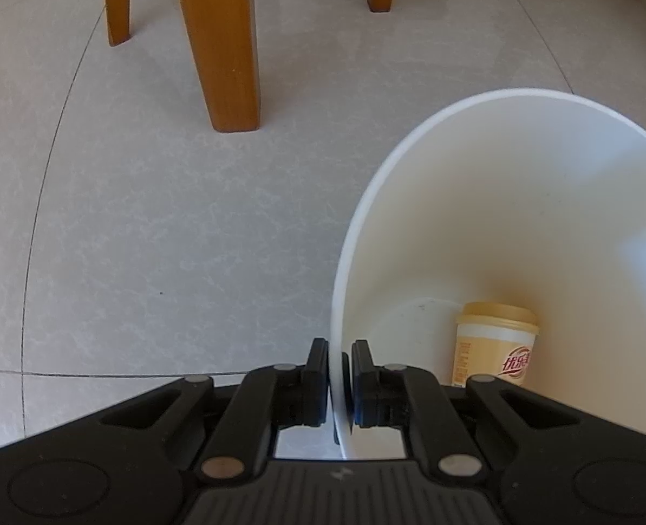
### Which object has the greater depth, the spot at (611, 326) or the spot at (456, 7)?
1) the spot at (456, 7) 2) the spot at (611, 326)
1) the spot at (456, 7)

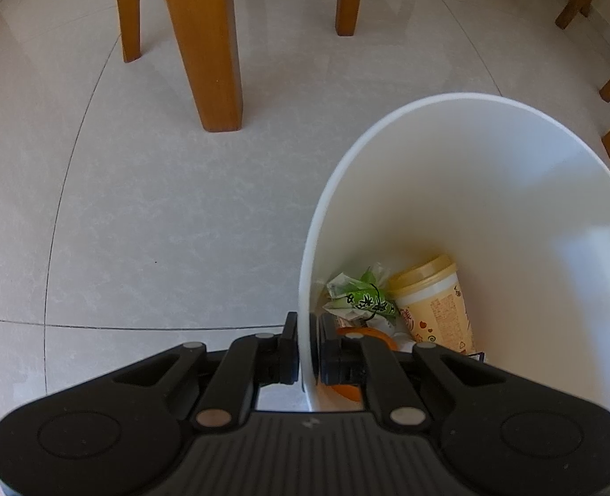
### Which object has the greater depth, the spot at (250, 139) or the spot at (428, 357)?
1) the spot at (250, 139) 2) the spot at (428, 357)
1) the spot at (250, 139)

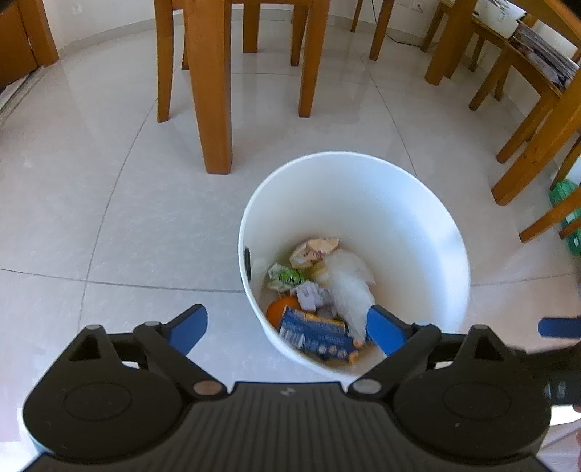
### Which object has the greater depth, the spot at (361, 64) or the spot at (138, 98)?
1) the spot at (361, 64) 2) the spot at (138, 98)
1) the spot at (361, 64)

